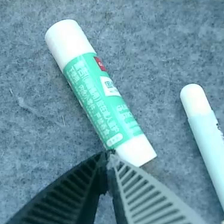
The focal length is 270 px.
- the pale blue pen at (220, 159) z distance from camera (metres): 0.12
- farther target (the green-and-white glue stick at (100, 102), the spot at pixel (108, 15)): spot at pixel (108, 15)
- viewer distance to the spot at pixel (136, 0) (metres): 0.15
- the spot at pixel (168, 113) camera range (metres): 0.14
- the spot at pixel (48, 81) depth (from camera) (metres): 0.16
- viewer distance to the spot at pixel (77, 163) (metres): 0.15
